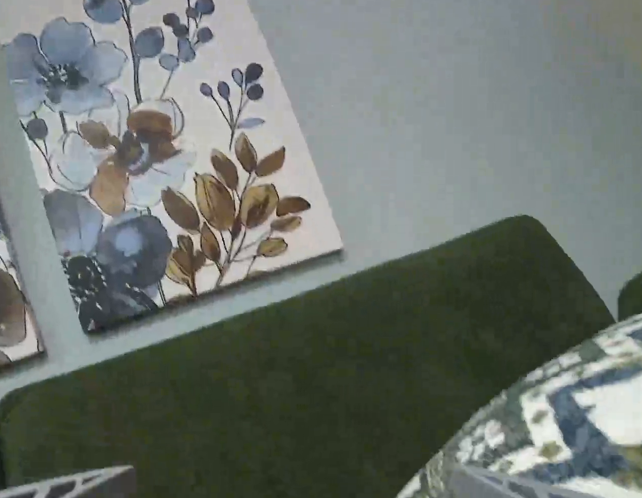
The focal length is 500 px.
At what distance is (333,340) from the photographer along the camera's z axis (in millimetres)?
727

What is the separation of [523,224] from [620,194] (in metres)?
0.736

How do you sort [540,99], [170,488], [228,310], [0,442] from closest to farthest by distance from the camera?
1. [170,488]
2. [0,442]
3. [228,310]
4. [540,99]

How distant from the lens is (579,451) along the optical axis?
9.68 inches

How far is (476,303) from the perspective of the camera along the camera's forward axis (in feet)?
2.567

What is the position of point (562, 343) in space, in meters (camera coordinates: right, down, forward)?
(0.375, 0.138, 0.748)

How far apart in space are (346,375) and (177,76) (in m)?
0.855

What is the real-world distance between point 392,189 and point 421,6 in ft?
1.910

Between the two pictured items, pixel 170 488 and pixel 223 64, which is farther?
pixel 223 64

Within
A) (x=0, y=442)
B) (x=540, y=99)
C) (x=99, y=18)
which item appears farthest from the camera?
(x=540, y=99)

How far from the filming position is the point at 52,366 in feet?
3.175

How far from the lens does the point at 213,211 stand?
112.0 centimetres

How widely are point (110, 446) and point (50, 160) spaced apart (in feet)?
2.380

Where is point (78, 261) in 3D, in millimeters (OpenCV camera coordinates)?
(-514, 14, 1020)

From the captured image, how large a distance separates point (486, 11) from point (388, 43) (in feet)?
1.209

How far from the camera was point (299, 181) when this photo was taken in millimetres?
1191

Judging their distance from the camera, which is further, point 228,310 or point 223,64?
point 223,64

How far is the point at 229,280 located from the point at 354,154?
1.498ft

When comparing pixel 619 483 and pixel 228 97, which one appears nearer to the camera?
pixel 619 483

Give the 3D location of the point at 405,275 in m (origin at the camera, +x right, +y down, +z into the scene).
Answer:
(0.142, 0.039, 0.822)

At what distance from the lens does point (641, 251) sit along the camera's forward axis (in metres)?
1.431

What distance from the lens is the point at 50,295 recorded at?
39.68 inches

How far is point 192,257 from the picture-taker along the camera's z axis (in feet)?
3.543
